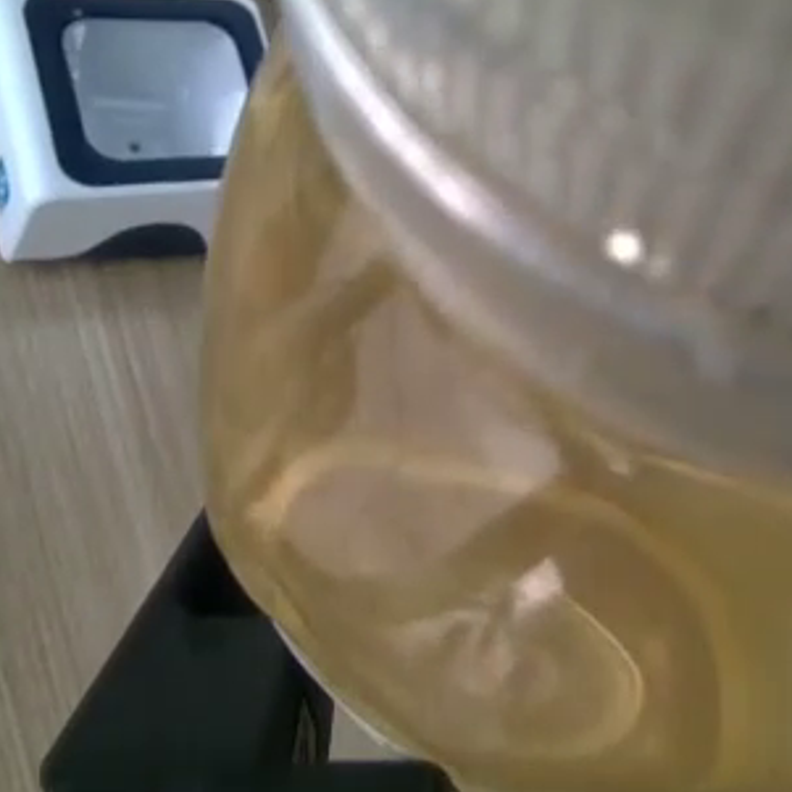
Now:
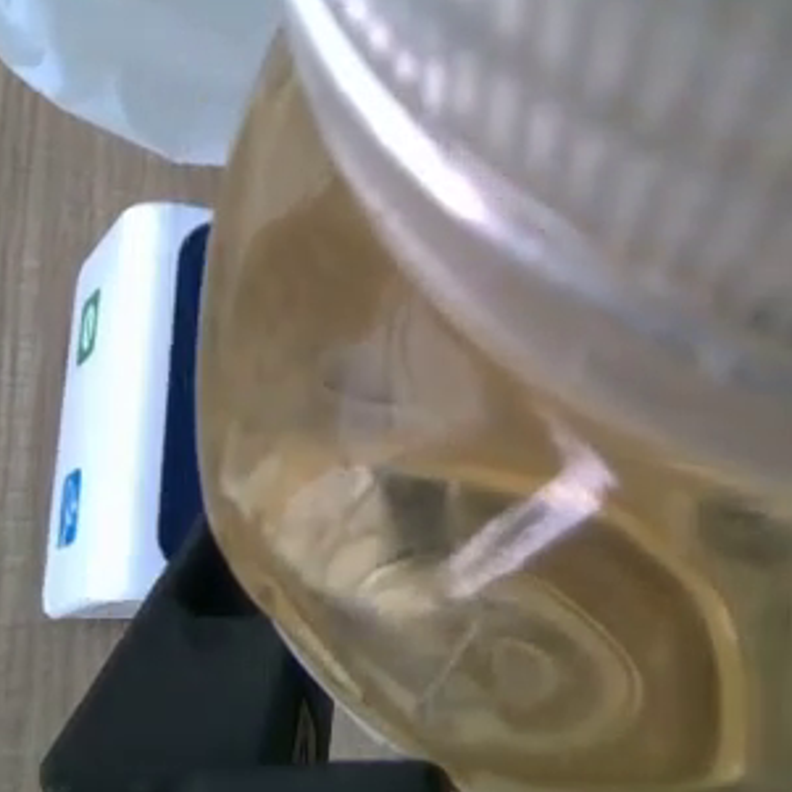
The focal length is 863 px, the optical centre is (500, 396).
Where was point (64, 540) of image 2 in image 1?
[3, 202]
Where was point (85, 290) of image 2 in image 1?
out of view
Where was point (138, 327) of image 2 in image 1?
[10, 57]
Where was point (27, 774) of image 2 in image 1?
[23, 350]
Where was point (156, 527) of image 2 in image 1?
[55, 157]
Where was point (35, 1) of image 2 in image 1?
out of view
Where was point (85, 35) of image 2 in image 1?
out of view
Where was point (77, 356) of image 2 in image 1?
out of view
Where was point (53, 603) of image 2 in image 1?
[8, 241]
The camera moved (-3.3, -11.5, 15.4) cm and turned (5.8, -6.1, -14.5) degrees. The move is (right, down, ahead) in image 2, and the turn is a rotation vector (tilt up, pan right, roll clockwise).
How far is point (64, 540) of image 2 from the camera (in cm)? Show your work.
In image 1: (3, 202)
Lens distortion: small
With the camera's turn undone = (3, 202) rotated by (-5.8, 6.1, 14.5) degrees = (175, 200)
Disparity in y = 200 - 540 = -340 px
Pixels from centre = 200 - 396 = -196 px
Depth = (focal length * move down - pixels from centre * move ahead) / disparity = (863 * (-11.5) - (-196) * 15.4) / (-340) = (-9924.5 - (-3018.4)) / (-340) = -6906.1 / (-340) = 20.3 cm
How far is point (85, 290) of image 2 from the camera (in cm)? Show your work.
In image 1: out of view, so can't triangulate
Estimated depth ≈ 22.3 cm
